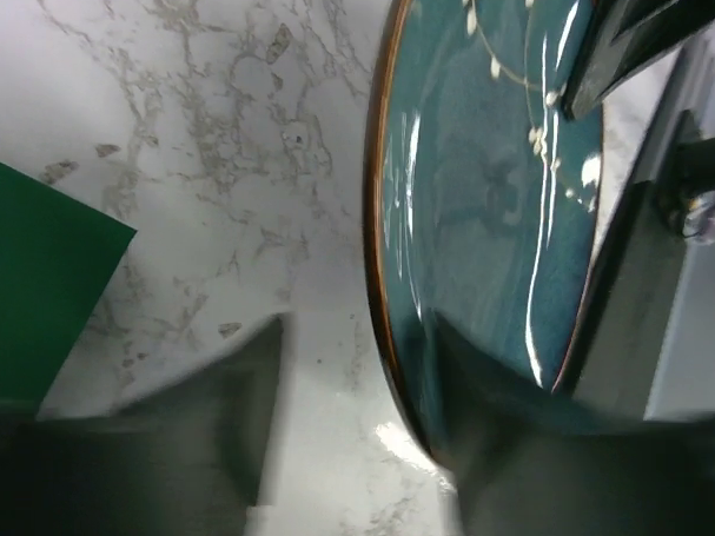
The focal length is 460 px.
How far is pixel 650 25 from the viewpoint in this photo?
0.22m

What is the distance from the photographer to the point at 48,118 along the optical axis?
0.17 meters

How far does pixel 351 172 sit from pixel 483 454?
0.20 meters

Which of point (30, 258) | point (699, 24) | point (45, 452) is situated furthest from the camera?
point (699, 24)

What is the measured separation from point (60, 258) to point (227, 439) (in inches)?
4.39

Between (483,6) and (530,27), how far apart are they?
43 millimetres

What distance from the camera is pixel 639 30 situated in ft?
0.71

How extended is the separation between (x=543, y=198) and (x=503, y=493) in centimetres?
18.0

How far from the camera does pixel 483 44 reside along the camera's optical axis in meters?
0.16

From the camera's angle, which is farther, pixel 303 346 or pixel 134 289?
pixel 303 346

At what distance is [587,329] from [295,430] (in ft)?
0.97

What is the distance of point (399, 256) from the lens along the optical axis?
0.12 metres

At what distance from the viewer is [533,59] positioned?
0.636 ft

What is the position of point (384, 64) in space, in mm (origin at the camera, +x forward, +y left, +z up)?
(103, -6, 46)

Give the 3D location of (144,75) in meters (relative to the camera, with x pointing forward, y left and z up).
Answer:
(0.197, 0.091, 0.082)

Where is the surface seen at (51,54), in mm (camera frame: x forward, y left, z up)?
(177, 118, 82)

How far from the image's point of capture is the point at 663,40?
8.76 inches

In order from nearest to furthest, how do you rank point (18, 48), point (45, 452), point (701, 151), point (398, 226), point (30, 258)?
1. point (45, 452)
2. point (398, 226)
3. point (30, 258)
4. point (18, 48)
5. point (701, 151)

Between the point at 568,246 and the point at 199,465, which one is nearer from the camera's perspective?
the point at 199,465

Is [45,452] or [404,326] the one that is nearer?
[45,452]

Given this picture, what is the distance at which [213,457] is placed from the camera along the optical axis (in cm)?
7.0

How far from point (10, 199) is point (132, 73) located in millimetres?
78

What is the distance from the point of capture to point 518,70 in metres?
0.19
